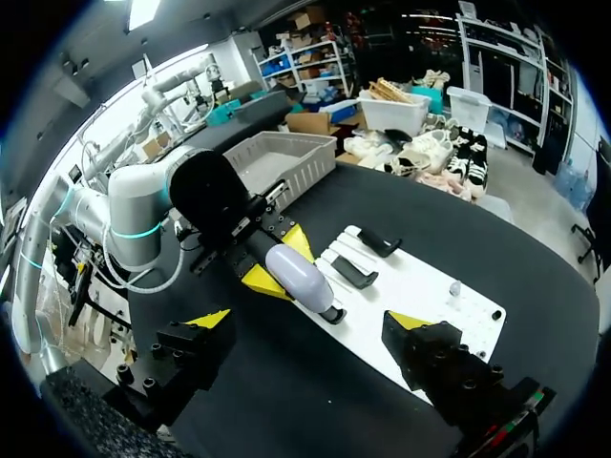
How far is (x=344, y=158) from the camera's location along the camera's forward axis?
3.114 ft

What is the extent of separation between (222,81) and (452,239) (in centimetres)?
152.2

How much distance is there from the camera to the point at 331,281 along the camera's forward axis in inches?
11.14

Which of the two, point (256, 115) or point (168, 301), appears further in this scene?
point (256, 115)

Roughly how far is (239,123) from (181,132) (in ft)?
5.685

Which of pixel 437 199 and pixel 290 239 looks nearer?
pixel 290 239

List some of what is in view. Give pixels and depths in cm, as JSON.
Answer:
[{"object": "board", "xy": [431, 285], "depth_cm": 23.3}, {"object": "case", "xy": [297, 276], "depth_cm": 11.9}]

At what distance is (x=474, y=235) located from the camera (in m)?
0.262

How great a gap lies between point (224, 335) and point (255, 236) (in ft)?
0.342

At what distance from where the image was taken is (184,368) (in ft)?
0.156

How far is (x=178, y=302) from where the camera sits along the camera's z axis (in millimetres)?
341

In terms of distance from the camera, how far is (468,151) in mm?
648

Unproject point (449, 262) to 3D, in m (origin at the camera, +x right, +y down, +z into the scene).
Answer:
(0.211, 0.035, 0.251)

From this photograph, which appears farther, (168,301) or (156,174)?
(168,301)

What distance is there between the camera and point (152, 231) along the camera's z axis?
0.253 metres

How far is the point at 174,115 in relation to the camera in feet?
6.232

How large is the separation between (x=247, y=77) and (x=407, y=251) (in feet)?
16.624

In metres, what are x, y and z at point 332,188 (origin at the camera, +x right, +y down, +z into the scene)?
(0.050, -0.113, 0.432)
